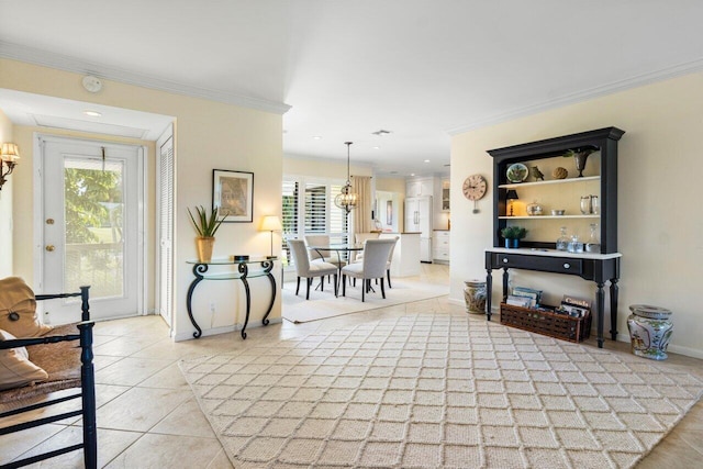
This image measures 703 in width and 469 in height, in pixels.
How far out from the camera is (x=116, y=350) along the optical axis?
328cm

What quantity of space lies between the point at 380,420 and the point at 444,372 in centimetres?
87

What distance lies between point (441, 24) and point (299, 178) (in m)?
5.13

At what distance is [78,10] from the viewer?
2.29 m

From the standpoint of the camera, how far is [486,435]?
6.40 ft

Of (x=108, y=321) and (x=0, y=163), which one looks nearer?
(x=0, y=163)

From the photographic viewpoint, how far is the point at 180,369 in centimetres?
285

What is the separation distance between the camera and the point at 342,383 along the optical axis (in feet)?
8.46

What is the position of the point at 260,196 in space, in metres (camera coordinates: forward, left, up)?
(4.01, 1.02, 0.43)

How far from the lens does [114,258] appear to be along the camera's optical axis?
170 inches

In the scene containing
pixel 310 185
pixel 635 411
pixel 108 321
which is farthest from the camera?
pixel 310 185

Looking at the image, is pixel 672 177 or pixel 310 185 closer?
pixel 672 177

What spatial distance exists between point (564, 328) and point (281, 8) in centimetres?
371

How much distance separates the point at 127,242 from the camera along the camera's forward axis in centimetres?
439

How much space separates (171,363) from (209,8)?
2.69m

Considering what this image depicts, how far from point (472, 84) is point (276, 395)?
3.27 m

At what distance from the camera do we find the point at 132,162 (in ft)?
14.4

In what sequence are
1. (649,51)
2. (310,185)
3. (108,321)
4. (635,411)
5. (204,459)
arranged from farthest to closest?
(310,185)
(108,321)
(649,51)
(635,411)
(204,459)

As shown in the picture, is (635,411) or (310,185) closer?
(635,411)

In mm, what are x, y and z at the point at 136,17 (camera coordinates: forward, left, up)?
(2357, 1418, 1436)

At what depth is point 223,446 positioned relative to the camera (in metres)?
1.87

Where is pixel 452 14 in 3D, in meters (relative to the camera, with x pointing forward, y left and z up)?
(2.36, -0.66, 1.45)

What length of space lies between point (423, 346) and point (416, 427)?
1.37m
